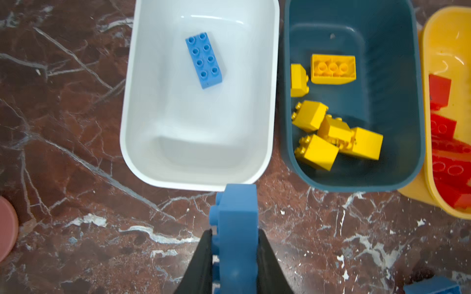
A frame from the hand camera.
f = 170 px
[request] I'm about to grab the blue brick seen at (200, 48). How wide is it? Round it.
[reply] approx. 3 cm
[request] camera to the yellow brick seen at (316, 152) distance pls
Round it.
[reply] approx. 22 cm
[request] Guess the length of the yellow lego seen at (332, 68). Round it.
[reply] approx. 6 cm
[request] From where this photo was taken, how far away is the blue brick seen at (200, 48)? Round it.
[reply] approx. 23 cm
